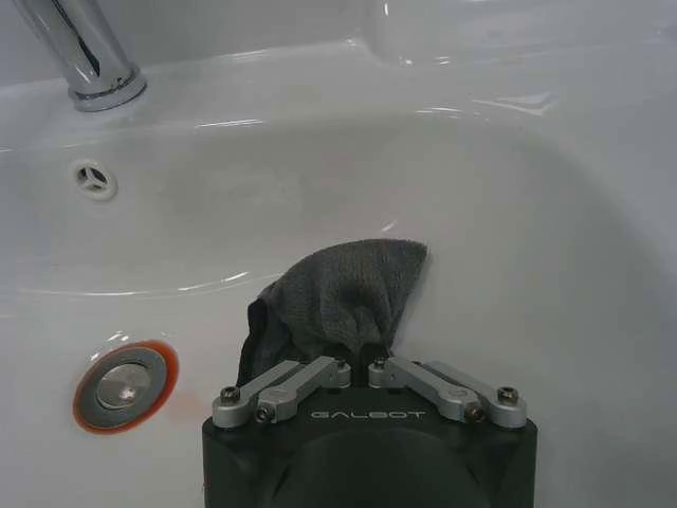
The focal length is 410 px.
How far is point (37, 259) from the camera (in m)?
0.30
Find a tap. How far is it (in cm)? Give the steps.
Location: (74, 29)
Edge pixels: (55, 60), (110, 28)
Span in the image = √((110 − 55)² + (60 − 28)²) = 64 px
Physical span ≈ 4.0 cm
Distance from the camera = focal length × physical span / span in the image = 410 × 4.0 / 64 = 25.6 cm
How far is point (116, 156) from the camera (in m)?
0.26
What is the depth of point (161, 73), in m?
0.30
